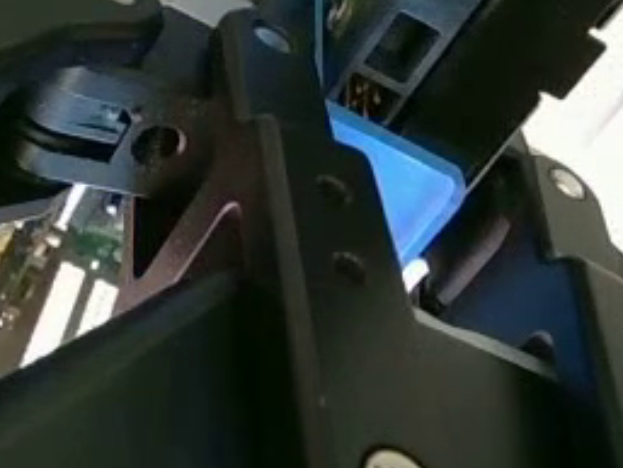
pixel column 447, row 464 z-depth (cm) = 7
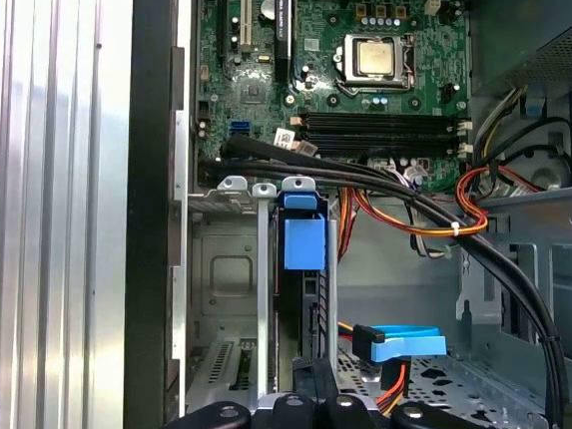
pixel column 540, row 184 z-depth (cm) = 37
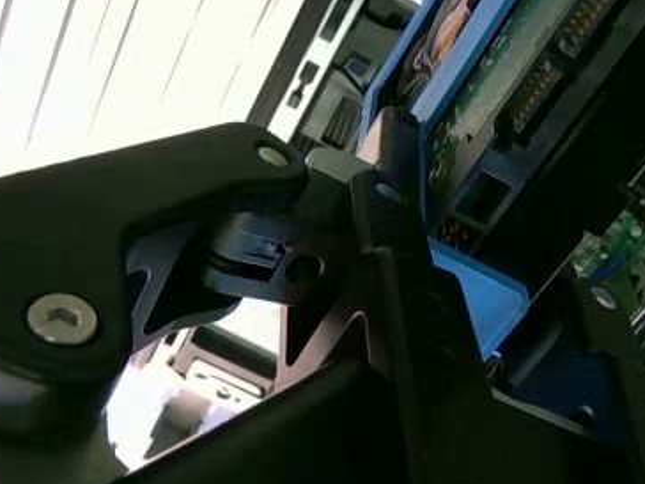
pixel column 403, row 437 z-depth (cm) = 7
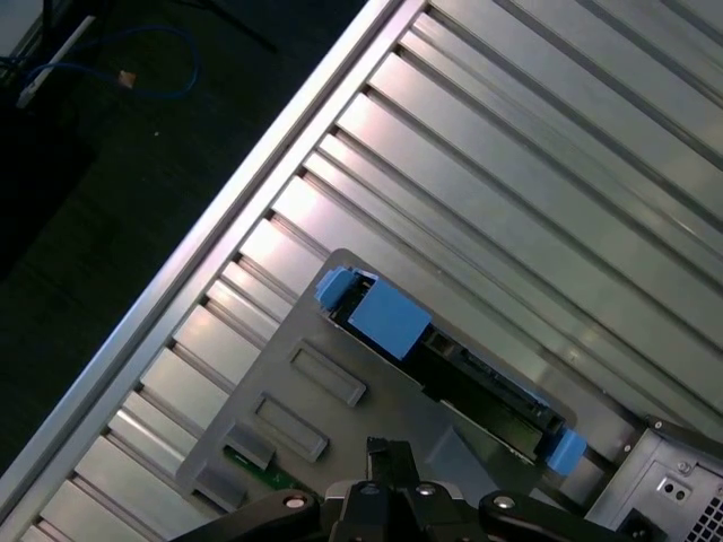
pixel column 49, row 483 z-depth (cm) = 32
